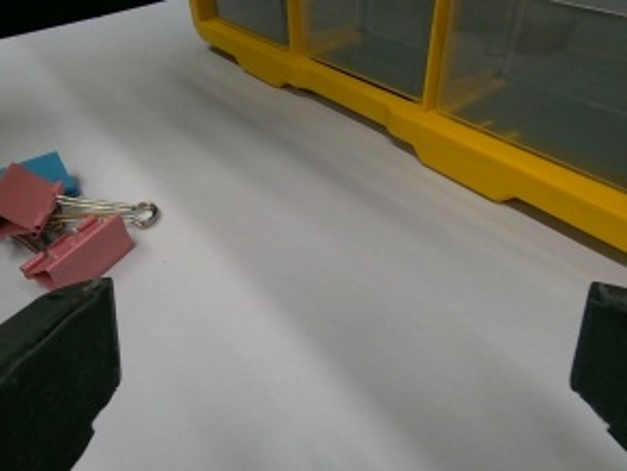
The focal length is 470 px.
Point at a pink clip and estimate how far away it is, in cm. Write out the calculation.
Pixel: (82, 254)
Edge pixels: (42, 283), (124, 225)
Span in pixels = √((124 − 42)² + (283 − 225)²) = 100 px
Real span ≈ 4.3 cm
Distance = focal length × real span ÷ span in pixels = 470 × 4.3 ÷ 100 = 20.2 cm
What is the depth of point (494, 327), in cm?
17.6
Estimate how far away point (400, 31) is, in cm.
24.6
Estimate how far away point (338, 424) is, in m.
0.15
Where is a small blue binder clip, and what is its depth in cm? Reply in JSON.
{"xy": [46, 166], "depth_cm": 25.4}
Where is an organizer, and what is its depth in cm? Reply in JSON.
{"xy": [572, 102], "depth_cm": 19.3}
